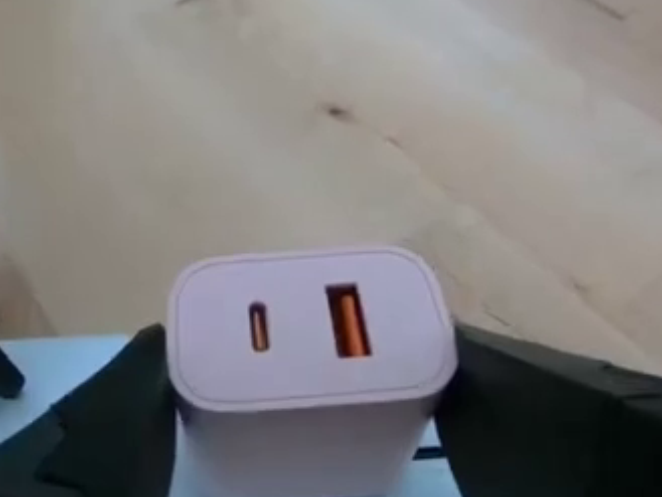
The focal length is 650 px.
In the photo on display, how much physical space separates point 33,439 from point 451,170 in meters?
0.195

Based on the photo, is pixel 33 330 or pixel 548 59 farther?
pixel 548 59

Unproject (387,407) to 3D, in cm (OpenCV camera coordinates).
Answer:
(0.7, 2.2, 9.4)

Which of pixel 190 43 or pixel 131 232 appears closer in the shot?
pixel 131 232

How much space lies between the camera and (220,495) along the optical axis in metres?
0.120

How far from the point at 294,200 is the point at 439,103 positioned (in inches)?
2.96

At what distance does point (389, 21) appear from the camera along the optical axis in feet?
0.943

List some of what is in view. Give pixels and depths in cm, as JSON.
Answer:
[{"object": "pale pink USB charger", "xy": [310, 369], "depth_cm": 9.3}]

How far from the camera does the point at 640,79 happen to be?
27.8 cm

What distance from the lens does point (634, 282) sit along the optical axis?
21.7 cm

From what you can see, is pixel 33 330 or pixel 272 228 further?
pixel 272 228

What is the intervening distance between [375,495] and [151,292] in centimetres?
9.7

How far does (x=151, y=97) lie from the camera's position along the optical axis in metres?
0.245

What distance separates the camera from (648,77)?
27.9 cm

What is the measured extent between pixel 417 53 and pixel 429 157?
0.060 meters

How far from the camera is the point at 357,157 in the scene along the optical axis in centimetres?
23.7

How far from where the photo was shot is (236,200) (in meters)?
0.220

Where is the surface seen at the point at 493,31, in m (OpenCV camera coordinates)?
(0.067, -0.092, 0.288)
